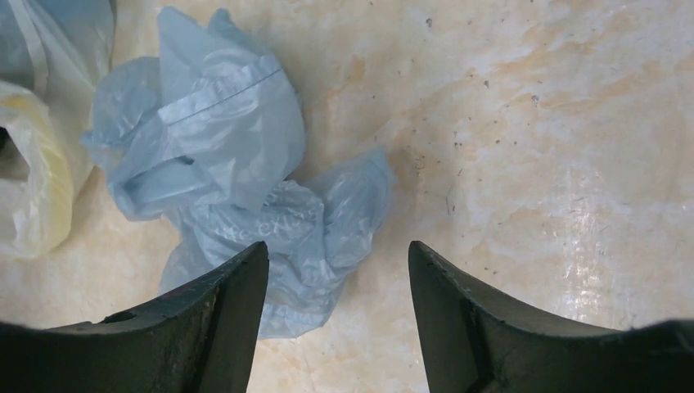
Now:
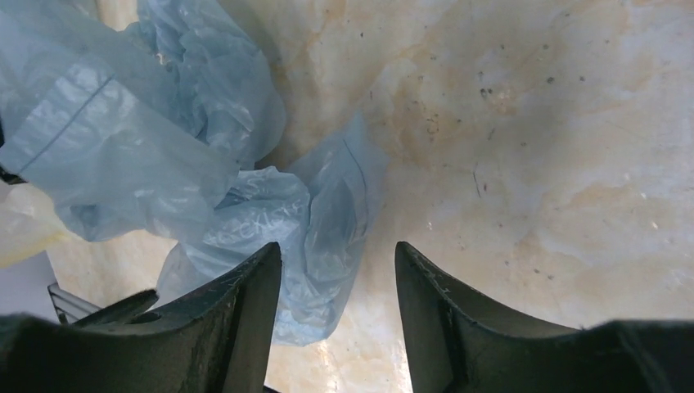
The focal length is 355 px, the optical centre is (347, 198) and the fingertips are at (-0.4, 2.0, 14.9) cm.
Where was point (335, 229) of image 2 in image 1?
[365, 219]
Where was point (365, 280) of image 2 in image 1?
[350, 283]
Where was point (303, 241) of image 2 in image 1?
[323, 235]
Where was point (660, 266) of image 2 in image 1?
[558, 260]
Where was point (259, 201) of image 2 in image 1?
[278, 206]
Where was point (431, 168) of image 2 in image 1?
[416, 193]
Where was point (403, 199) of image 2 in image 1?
[392, 215]
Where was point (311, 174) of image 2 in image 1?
[323, 190]
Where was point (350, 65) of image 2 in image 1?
[362, 115]
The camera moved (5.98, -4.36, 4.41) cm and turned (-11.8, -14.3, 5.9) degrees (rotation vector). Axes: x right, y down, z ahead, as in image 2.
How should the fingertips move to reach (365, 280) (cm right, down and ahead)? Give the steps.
Same point in image 1: (350, 283)
Lens distortion: small
Corrected for the turn = (350, 283) rotated by (11.8, 14.3, -5.9) degrees = (445, 204)
Disparity in x = 445 - 365 = 80 px
Pixels from centre = 445 - 347 = 98 px
Depth = (focal length * move right - pixels from centre * move ahead) / disparity = (355 * 5.98 - 98 * 4.41) / 80 = (2122.9 - 432.18) / 80 = 1690.72 / 80 = 21.1 cm
Right of the camera = (x - centre x) * depth / focal length = (365 - 347) * 21.1 / 355 = 1.1 cm
Down from the camera = (y - centre y) * depth / focal length = (280 - 198) * 21.1 / 355 = 4.9 cm
Offset = (right, down, depth) - fingertips = (1.1, 4.9, 21.1) - (-0.4, 2.0, 14.9) = (1.5, 2.9, 6.2) cm
If I closed now, would that point be between the fingertips? no
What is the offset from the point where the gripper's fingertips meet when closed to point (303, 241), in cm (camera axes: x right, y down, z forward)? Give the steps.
Same point in image 1: (323, 235)
Lens distortion: small
Corrected for the turn = (323, 235) rotated by (11.8, 14.3, -5.9) degrees = (413, 159)
Disparity in x = 413 - 303 = 110 px
Pixels from centre = 413 - 347 = 66 px
Depth = (focal length * move right - pixels from centre * move ahead) / disparity = (355 * 5.98 - 66 * 4.41) / 110 = (2122.9 - 291.06) / 110 = 1831.84 / 110 = 16.7 cm
Right of the camera = (x - centre x) * depth / focal length = (303 - 347) * 16.7 / 355 = -2.1 cm
Down from the camera = (y - centre y) * depth / focal length = (241 - 198) * 16.7 / 355 = 2.0 cm
Offset = (right, down, depth) - fingertips = (-2.1, 2.0, 16.7) - (-0.4, 2.0, 14.9) = (-1.7, 0.0, 1.8) cm
If I closed now, would that point be between the fingertips? maybe
